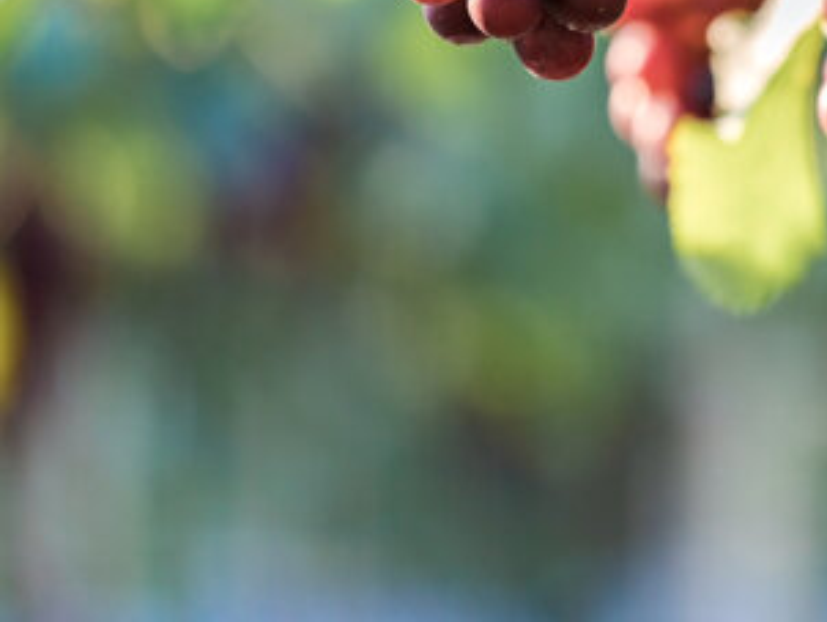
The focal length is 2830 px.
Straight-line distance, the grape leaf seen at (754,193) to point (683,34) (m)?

0.100 meters

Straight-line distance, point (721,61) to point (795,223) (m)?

0.104 meters

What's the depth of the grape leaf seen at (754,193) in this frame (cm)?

75.1 centimeters

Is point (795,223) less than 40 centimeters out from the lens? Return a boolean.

False

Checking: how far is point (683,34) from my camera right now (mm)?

838 millimeters

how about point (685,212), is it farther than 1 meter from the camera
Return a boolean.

False

